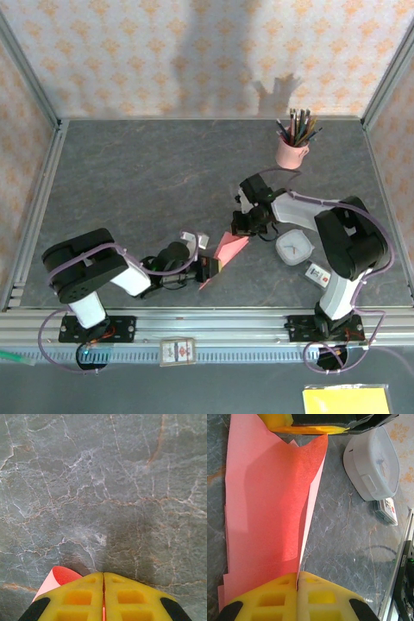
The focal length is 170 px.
Input: Check which of the pink paper at 270,513 and the small card at 387,510 is farther from the camera. Tell me briefly.
Output: The small card, by depth.
Input: Depth estimate for the white rounded box at 373,462, please. Tell me briefly.
Output: 205 mm or so.
Input: From where the camera sits, does point 401,529 lie nearer than point 334,422?
Output: no
Input: Say the depth of point 393,556. Tell me briefly.
Output: Roughly 309 mm from the viewpoint.
Input: need distance point 334,422 to the white rounded box at 373,462
Answer in a sentence.
Output: They're about 124 mm apart.
Input: Any idea how far the small card at 387,510 is from the pink paper at 270,513? Tell me briefly.
Output: Around 251 mm, point to point.
